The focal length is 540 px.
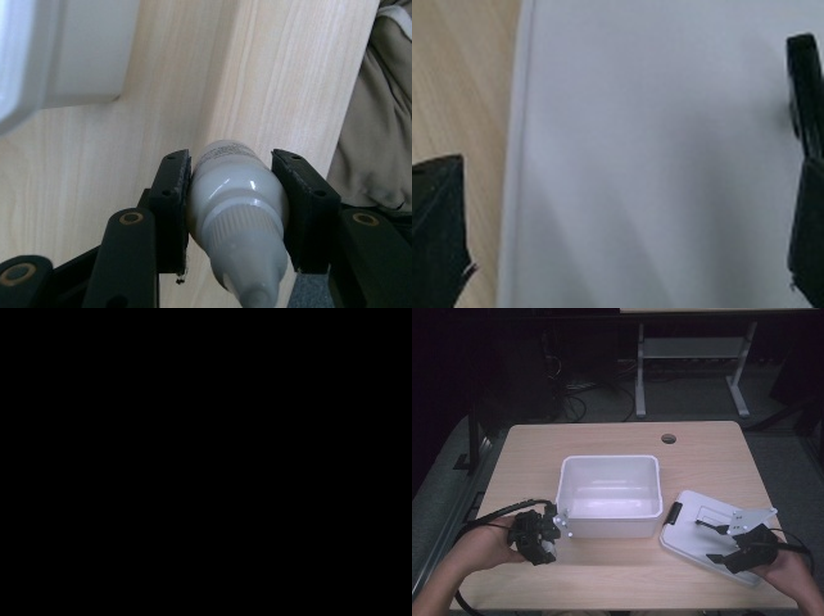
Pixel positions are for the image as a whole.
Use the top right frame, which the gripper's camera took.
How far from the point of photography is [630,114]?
0.539 feet

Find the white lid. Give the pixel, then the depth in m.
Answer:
(743,176), 0.162 m

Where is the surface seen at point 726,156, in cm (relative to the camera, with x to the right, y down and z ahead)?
(3.2, 0.1, 16.3)

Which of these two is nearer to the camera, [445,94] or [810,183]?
[810,183]

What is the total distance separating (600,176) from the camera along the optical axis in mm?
156

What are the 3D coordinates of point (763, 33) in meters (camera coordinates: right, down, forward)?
(0.048, -0.040, 0.181)

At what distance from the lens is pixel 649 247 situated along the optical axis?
0.15m

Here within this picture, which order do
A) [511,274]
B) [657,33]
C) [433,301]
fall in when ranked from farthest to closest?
[657,33], [511,274], [433,301]

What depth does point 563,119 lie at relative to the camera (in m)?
0.16

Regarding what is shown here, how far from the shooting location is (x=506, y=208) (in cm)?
15.7

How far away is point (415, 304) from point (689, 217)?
0.306ft

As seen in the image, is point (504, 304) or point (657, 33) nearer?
point (504, 304)

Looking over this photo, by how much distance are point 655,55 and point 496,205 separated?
0.234ft

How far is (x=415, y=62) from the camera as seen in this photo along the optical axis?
19.2 centimetres

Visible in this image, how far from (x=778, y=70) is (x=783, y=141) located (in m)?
0.03

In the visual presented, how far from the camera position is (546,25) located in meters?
0.17

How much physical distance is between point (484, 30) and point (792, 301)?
0.462 ft

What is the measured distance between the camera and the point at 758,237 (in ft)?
0.51
